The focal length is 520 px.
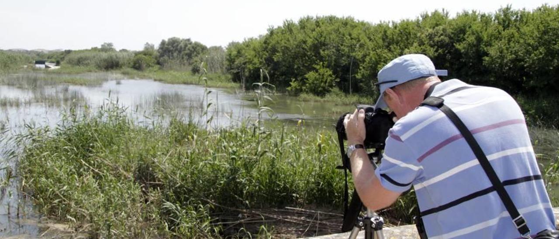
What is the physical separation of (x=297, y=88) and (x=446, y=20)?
8.39 metres

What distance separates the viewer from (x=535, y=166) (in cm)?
158

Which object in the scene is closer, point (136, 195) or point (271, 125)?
point (136, 195)

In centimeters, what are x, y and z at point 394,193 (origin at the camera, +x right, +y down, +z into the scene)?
(36, 24, 164)

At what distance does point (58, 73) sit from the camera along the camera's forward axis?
1382 inches

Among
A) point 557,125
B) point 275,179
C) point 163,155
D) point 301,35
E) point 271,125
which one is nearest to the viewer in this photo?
point 275,179

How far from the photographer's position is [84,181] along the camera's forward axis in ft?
17.9

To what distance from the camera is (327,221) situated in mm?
4465

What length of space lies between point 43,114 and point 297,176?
908 cm

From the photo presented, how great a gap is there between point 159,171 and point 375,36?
2033 centimetres

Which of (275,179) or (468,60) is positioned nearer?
(275,179)

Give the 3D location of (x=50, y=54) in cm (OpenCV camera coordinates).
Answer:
(-3434, -970, 7731)

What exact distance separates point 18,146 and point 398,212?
517 centimetres

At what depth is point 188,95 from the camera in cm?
2055

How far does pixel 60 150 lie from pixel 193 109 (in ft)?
10.7

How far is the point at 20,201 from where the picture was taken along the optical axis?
233 inches

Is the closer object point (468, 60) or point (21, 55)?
point (468, 60)

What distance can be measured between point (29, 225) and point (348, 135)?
473cm

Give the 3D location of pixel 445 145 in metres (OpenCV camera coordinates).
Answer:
(0.49, 0.08, 1.53)

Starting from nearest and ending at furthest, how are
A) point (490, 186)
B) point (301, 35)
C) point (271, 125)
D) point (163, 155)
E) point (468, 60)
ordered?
point (490, 186)
point (163, 155)
point (271, 125)
point (468, 60)
point (301, 35)

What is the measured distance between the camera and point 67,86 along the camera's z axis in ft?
70.8

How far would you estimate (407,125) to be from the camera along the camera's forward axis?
1.55 m

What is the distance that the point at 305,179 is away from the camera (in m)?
4.68
